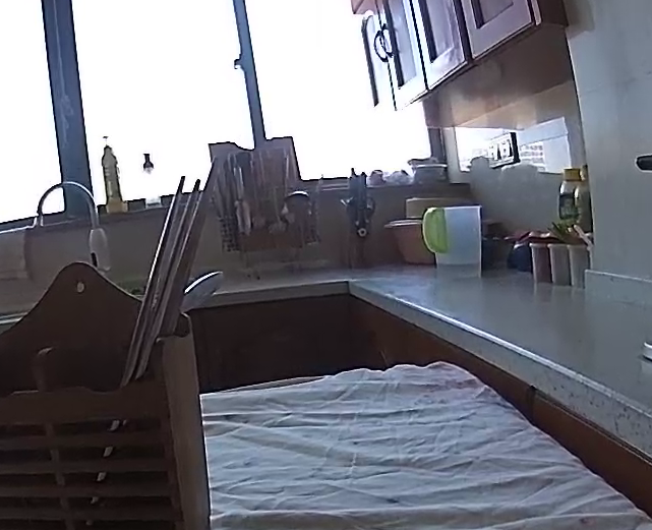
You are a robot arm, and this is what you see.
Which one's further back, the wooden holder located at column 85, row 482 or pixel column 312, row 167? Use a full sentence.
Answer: Of the wooden holder located at column 85, row 482 and pixel column 312, row 167, the more remote from the camera is pixel column 312, row 167.
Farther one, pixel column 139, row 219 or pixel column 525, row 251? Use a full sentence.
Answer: Of pixel column 139, row 219 and pixel column 525, row 251, the more distant from the viewpoint is pixel column 139, row 219.
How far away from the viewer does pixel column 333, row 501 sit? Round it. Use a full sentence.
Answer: Along the camera's viewing axis, pixel column 333, row 501 is 42cm out.
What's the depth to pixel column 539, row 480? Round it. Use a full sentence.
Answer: The distance from the camera to pixel column 539, row 480 is 42cm.
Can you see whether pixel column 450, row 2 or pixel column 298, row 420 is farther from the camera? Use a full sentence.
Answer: In this photo, of pixel column 450, row 2 and pixel column 298, row 420, the more distant one is pixel column 450, row 2.
